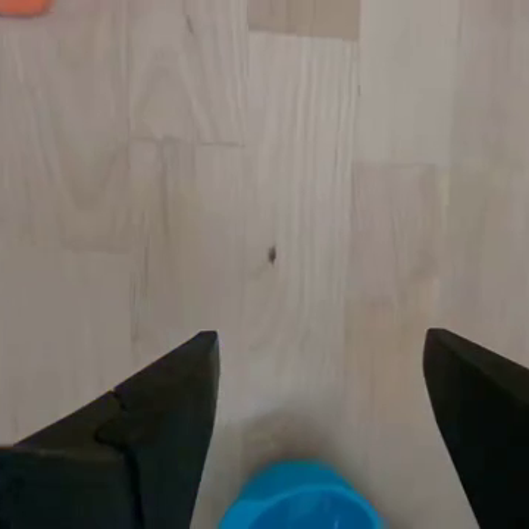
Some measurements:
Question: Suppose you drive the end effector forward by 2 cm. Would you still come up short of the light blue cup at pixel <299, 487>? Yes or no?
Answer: Yes

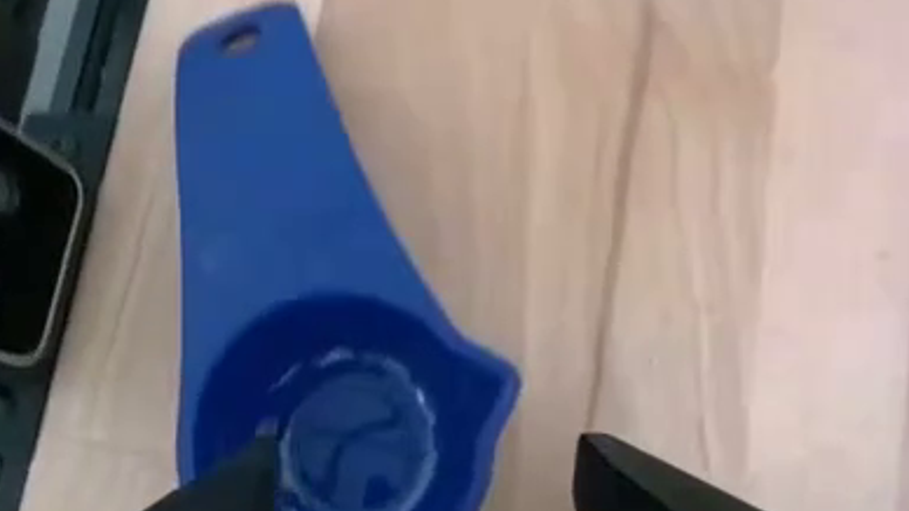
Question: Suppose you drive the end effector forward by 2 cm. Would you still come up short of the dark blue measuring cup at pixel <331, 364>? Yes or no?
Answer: Yes

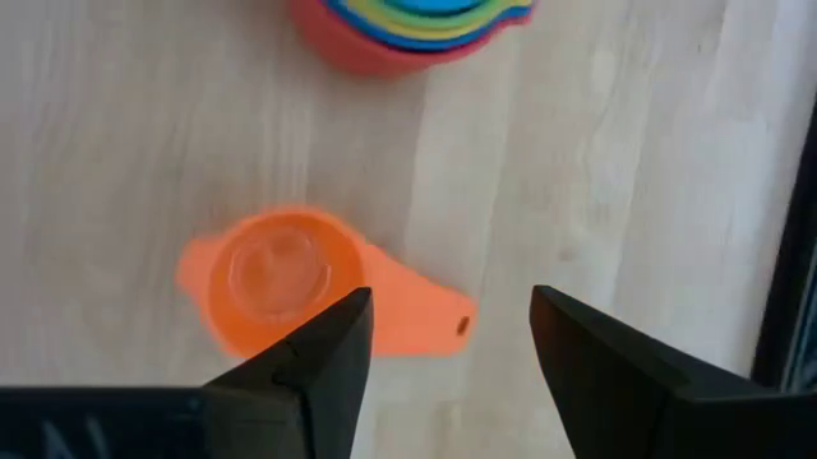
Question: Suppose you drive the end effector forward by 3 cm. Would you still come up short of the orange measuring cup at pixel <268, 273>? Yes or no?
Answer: Yes

